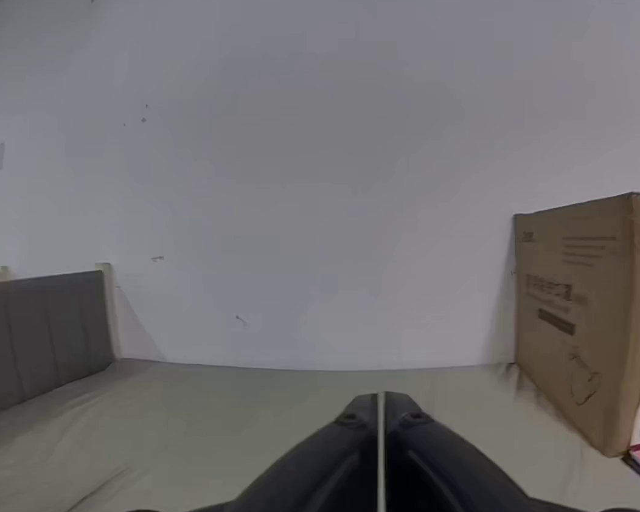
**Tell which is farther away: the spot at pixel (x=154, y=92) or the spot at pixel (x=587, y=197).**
spot at pixel (x=154, y=92)

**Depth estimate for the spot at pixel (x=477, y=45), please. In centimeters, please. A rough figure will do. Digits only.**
99

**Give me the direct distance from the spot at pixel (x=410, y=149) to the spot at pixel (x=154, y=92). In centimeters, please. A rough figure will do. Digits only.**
105

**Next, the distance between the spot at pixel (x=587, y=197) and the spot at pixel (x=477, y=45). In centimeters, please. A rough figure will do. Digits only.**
68

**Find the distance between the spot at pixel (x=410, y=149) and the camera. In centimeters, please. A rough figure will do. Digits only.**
106

